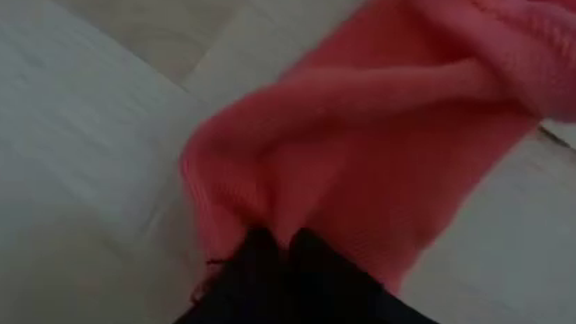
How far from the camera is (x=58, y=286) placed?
101mm

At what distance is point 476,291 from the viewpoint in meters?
0.116

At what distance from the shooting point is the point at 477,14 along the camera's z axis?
10.4 centimetres

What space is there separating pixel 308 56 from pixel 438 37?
0.029m

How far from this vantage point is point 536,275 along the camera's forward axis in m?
0.118

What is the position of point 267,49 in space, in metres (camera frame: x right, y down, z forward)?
(-0.005, -0.027, 0.109)

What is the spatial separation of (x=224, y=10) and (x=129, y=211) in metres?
0.053

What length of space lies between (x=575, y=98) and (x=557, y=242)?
38mm

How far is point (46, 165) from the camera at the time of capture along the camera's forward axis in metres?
0.100

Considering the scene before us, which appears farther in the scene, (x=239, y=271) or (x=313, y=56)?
(x=313, y=56)

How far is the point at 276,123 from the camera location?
102 millimetres

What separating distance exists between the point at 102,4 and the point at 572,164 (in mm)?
121

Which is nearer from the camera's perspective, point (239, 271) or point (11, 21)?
point (239, 271)

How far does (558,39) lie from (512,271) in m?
0.055

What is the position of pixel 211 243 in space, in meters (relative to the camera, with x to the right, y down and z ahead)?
(-0.017, 0.018, 0.099)

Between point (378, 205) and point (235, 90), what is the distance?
1.70 inches

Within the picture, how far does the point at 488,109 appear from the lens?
4.28 inches

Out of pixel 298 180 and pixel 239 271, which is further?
pixel 298 180

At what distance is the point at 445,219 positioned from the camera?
0.113 m

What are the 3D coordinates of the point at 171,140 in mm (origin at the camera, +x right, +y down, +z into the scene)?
(-28, -5, 105)

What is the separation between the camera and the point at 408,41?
109 millimetres
